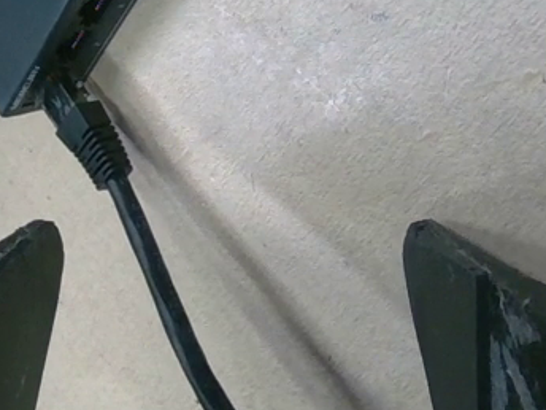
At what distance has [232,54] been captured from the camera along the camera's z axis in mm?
170

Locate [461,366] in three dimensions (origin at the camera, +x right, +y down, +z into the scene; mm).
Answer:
(31, 26, 117)

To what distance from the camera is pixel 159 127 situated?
18.9 cm

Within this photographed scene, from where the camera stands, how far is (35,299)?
0.128 m

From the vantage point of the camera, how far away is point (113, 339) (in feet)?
0.738

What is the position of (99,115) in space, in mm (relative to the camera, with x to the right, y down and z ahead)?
(-47, -24, 184)

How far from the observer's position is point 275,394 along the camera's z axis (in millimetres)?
192

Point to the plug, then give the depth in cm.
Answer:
(89, 132), 18.1 cm

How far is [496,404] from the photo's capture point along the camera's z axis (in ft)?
0.335

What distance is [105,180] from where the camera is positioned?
18.2 cm

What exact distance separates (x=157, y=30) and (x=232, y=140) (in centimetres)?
3.6

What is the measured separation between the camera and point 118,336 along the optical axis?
0.223m

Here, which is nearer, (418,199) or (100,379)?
(418,199)

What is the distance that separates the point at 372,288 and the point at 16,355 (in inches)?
3.27

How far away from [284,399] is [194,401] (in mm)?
35

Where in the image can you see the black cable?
[189, 342]

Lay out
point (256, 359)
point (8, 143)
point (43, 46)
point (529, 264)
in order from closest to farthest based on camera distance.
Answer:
point (529, 264)
point (43, 46)
point (256, 359)
point (8, 143)

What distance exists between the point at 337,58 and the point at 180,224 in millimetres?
69

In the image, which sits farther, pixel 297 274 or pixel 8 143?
pixel 8 143
